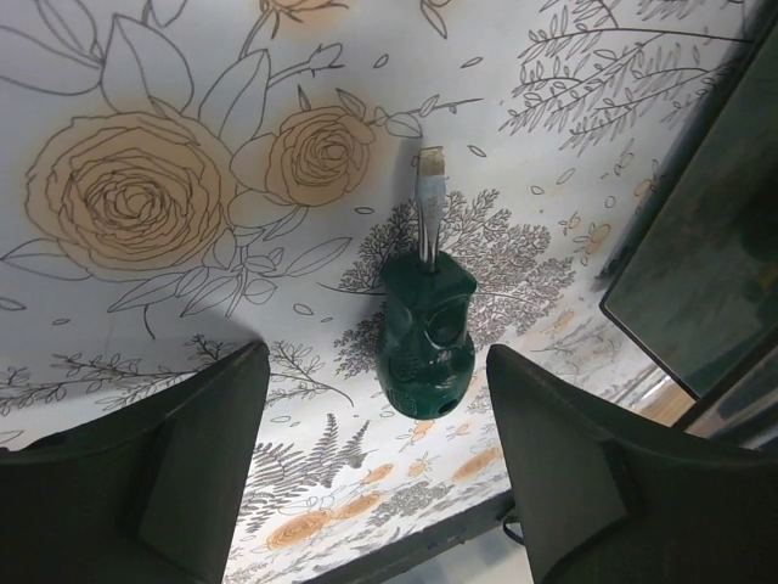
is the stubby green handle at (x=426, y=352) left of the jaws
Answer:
no
